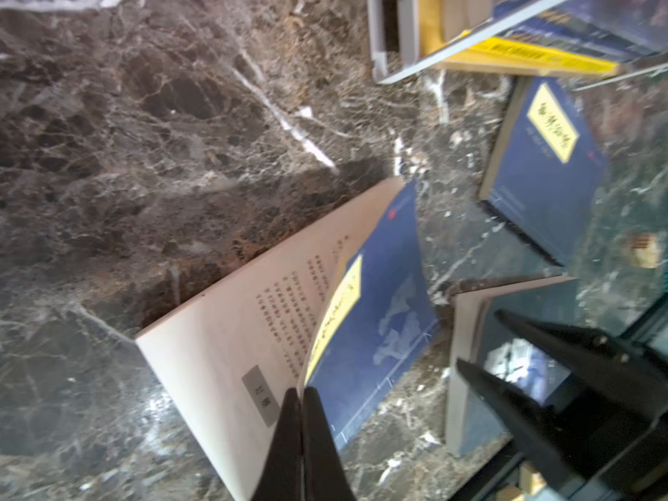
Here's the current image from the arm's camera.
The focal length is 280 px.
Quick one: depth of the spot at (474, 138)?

about 10.5 inches

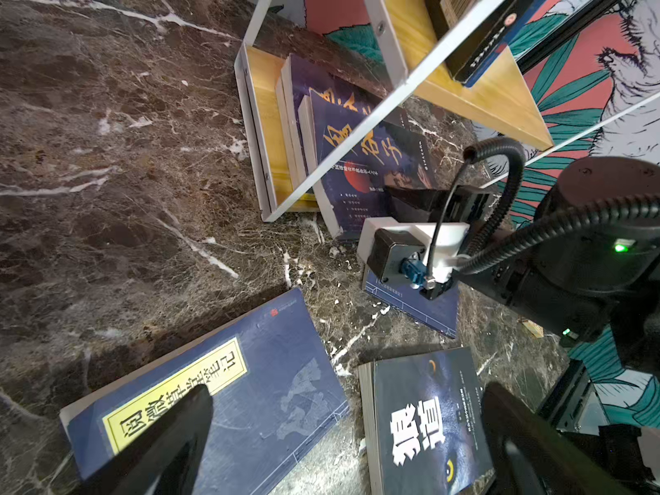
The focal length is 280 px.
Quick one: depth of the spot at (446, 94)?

about 7.2 inches

